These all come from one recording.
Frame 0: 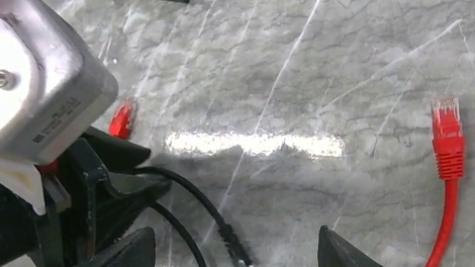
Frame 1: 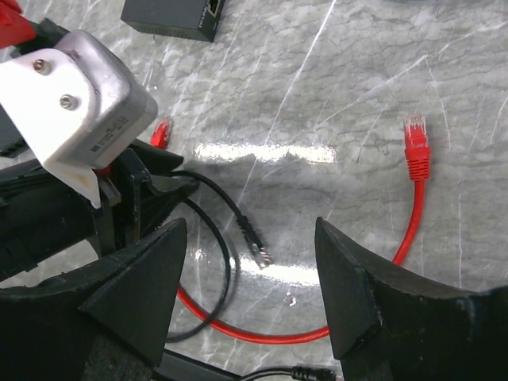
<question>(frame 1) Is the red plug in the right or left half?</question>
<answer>right</answer>
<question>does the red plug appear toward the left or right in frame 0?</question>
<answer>right</answer>
